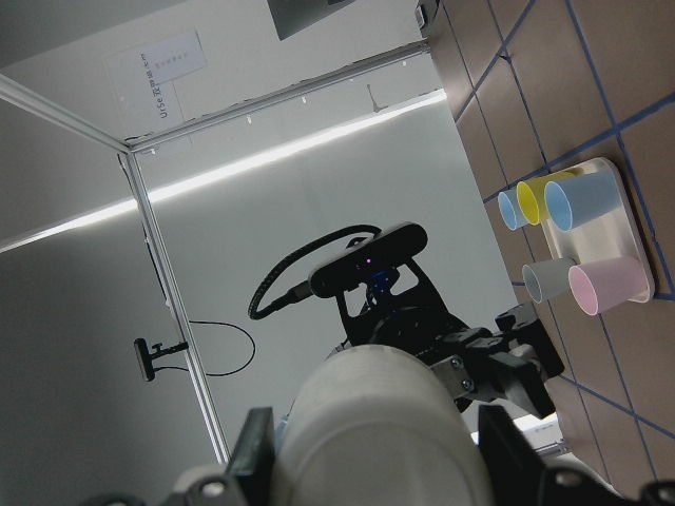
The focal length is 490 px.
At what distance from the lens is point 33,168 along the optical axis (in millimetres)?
2682

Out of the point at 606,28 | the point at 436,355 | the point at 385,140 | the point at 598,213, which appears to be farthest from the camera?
the point at 385,140

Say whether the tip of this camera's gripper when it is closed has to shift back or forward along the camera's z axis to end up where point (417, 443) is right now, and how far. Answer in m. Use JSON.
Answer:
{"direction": "back", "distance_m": 0.039}

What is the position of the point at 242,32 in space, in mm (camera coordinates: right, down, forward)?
(-537, -1215, 2695)

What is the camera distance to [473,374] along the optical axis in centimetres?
23.7

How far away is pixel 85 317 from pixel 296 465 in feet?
9.510

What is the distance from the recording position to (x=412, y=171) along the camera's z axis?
8.506ft

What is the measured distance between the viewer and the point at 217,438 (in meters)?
1.448

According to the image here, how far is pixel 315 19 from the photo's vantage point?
131.5cm

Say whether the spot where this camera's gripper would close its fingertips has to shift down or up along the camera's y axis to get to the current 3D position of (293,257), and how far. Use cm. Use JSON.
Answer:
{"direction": "up", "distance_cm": 5.4}

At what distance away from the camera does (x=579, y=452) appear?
1.251 meters

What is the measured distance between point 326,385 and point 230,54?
9.381 feet

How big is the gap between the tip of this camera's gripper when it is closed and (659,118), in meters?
0.582

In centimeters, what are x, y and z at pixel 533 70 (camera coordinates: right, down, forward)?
(32.7, -31.0, 82.8)

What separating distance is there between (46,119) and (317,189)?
64.72 inches

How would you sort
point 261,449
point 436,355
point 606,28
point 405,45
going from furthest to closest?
point 405,45
point 606,28
point 436,355
point 261,449

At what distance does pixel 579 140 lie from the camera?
2.482ft

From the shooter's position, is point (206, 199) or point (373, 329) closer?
point (373, 329)

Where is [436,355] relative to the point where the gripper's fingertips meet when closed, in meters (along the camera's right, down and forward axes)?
(0.040, -0.002, 0.106)

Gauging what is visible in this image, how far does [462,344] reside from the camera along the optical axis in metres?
0.250

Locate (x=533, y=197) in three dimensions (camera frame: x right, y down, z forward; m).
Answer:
(0.320, -0.092, 0.813)

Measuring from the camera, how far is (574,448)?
128.1cm

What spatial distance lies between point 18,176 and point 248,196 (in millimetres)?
1280

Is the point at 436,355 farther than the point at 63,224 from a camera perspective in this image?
No

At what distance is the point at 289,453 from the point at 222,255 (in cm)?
261.3

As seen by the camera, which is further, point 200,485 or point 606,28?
point 606,28

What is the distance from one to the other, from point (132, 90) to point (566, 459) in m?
2.698
